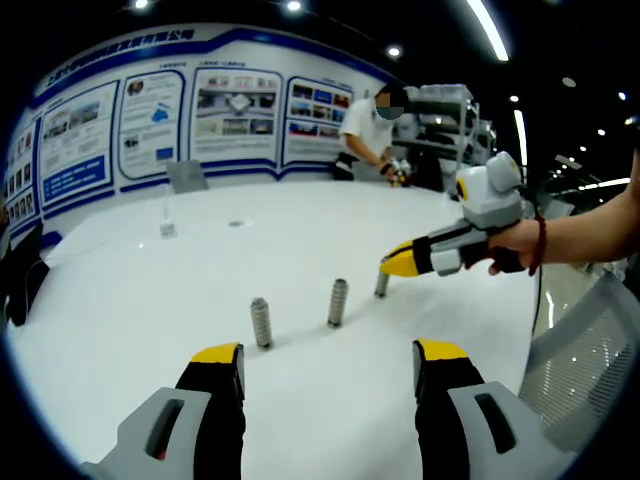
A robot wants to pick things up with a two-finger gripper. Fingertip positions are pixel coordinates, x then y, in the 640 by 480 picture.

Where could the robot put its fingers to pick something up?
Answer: [[235, 337], [287, 317]]

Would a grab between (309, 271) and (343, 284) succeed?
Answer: No

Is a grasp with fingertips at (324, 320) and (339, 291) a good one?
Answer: Yes

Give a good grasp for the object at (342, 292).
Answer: [[313, 301], [361, 310]]

